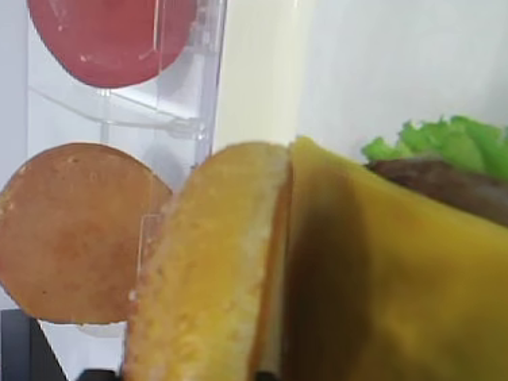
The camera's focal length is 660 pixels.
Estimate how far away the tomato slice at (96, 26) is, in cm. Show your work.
Real size ≈ 7.4 cm
Endpoints: (34, 26), (191, 26)
Size in pixels = 191 - 34 = 157 px
Depth = focal length × real size / size in pixels = 660 × 7.4 / 157 = 31.1 cm
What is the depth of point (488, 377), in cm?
11.8
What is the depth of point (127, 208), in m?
0.33
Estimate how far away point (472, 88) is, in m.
0.17
